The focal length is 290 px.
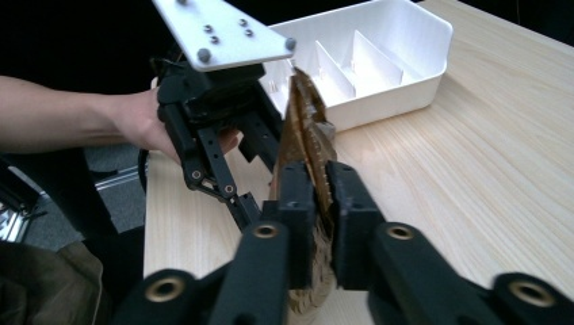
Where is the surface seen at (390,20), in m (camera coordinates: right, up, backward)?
(0.145, 0.197, -0.403)

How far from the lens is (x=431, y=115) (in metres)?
0.35

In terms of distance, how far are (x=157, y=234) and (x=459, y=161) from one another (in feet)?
1.04

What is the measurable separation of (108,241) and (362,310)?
34.5cm

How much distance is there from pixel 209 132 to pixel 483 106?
332 millimetres

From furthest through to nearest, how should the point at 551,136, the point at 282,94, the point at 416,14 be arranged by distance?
1. the point at 282,94
2. the point at 416,14
3. the point at 551,136

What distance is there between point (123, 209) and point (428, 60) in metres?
1.23

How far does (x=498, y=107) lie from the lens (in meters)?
0.35

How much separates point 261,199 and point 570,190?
0.928 feet

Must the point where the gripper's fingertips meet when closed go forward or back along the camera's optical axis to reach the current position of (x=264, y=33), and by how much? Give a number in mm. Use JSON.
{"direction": "forward", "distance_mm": 61}

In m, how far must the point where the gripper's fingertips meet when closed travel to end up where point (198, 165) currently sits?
0.11

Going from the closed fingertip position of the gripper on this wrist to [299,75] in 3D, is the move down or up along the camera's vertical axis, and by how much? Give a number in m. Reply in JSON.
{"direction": "up", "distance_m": 0.049}

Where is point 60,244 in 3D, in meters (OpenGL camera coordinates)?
(-0.864, -0.310, -1.115)

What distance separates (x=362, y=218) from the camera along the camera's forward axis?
0.07 meters

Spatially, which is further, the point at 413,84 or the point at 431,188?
the point at 413,84

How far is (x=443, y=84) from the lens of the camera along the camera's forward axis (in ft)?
1.29

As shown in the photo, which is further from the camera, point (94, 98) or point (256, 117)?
point (94, 98)

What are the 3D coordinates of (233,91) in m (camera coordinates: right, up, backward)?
(-0.036, 0.050, -0.203)

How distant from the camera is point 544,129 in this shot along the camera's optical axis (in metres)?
0.31

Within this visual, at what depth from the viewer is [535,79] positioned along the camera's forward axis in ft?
1.23

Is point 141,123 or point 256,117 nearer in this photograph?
point 256,117

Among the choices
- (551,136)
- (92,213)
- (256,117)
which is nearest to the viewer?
(256,117)

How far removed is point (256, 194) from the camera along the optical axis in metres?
0.31

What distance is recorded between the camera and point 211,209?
31.0 centimetres

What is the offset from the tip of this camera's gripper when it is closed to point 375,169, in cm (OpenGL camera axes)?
(8.6, 0.1, -19.9)

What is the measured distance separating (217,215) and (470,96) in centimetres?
34.0

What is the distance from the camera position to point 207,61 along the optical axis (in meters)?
0.16
